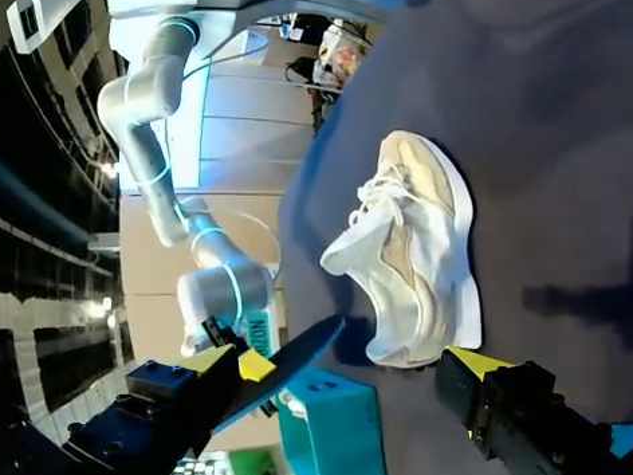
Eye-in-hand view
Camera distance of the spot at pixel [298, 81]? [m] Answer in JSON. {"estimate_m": 2.7}
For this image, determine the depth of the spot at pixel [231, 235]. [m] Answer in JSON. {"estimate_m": 2.3}
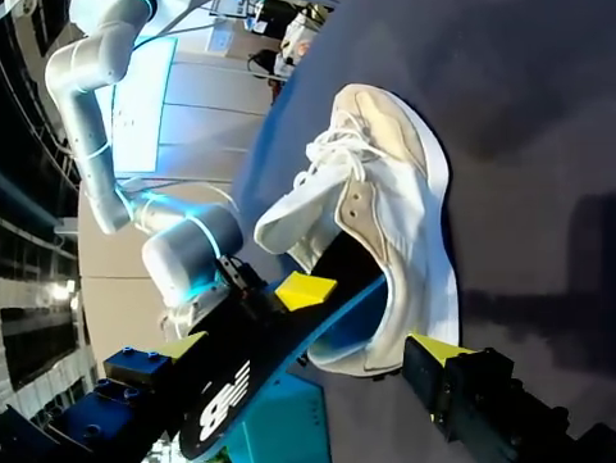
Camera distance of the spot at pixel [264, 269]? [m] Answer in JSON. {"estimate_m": 0.7}
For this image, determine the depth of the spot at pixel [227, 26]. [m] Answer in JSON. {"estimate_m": 2.2}
